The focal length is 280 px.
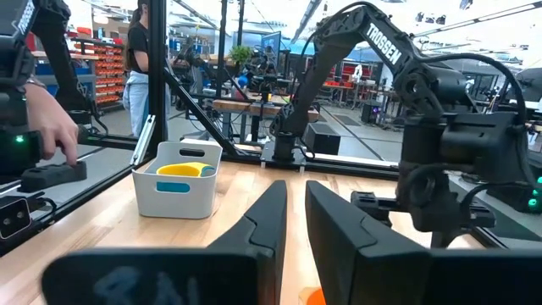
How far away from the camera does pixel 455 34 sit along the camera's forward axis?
4.585 meters

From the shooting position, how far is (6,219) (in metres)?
0.342

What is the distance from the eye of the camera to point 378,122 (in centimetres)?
499.1

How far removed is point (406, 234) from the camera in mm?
476

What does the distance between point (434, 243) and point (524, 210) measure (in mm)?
3217

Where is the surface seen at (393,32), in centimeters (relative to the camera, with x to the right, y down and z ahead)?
(18.9, -18.0, 41.3)

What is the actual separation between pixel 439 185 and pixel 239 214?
31.3cm

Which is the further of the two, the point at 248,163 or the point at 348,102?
the point at 348,102

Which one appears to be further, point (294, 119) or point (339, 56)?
point (294, 119)

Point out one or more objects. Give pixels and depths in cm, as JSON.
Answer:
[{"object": "basket", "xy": [179, 194], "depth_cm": 43.5}]

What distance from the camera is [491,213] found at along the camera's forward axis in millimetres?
352

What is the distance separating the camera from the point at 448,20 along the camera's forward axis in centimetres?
450.9

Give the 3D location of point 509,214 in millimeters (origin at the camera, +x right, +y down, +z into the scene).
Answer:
(2263, 614, 2536)

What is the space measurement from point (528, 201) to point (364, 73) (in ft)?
9.896

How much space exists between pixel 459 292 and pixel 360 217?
0.042 meters

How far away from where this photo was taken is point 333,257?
0.259 ft

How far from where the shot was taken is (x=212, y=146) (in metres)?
0.597

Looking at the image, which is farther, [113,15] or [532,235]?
[113,15]
